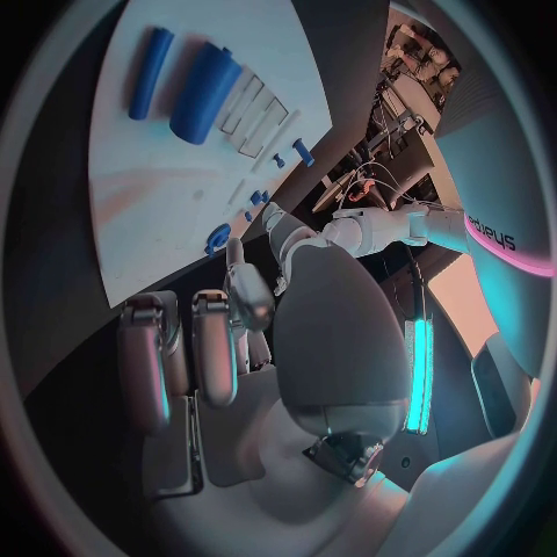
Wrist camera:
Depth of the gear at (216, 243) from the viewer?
It's 12.8 inches away.

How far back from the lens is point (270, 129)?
Maybe 6.1 inches.

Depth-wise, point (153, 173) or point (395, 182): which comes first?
Going with point (153, 173).

